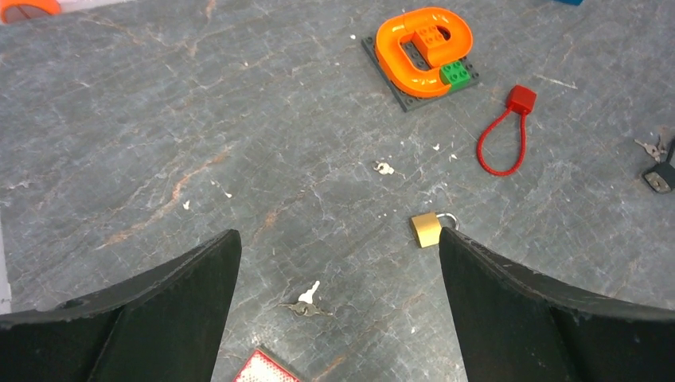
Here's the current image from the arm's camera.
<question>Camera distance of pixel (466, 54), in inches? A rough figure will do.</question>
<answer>approx. 18in</answer>
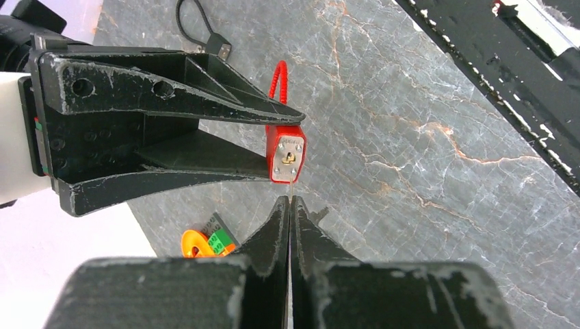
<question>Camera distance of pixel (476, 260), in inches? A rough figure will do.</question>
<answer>approx. 12in</answer>
